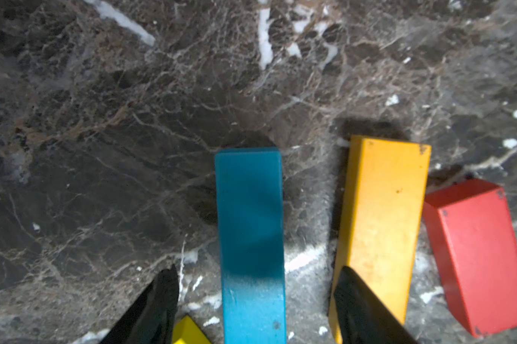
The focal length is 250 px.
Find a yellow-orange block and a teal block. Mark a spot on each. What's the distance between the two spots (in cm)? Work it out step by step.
Yellow-orange block: at (381, 221), depth ≈ 11.1 cm
Teal block: at (251, 229), depth ≈ 11.4 cm
Gap in the image plane ≈ 5.7 cm
Depth gap = 11.4 - 11.1 = 0.3 cm
Distance = √(gap in the image plane² + depth gap²) = √(5.7² + 0.3²) = 5.7 cm
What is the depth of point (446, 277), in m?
0.121
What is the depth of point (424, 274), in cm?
12.7
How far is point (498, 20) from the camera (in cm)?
11.7
